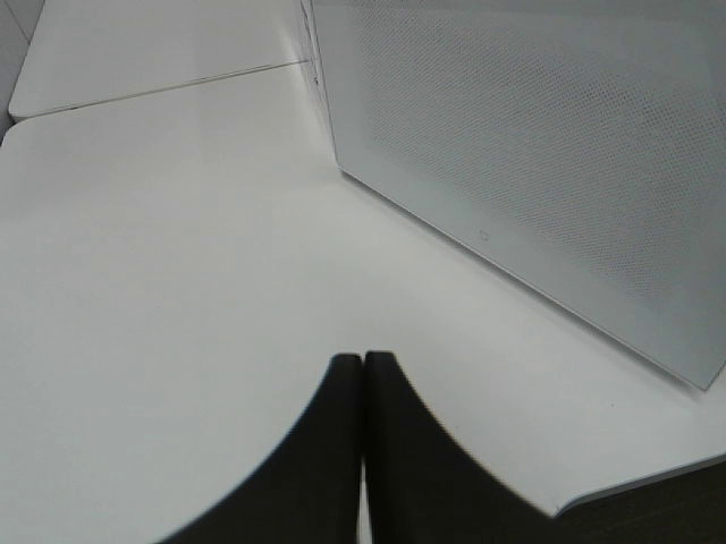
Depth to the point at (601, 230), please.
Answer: 33.6 centimetres
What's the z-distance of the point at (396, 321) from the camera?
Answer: 43.5 centimetres
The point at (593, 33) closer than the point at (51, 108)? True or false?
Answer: true
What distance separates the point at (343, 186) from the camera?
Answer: 55.2 centimetres
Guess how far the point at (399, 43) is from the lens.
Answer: 38.2 centimetres
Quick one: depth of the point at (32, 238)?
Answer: 55.1 centimetres
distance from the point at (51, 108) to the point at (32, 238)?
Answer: 25.7 centimetres
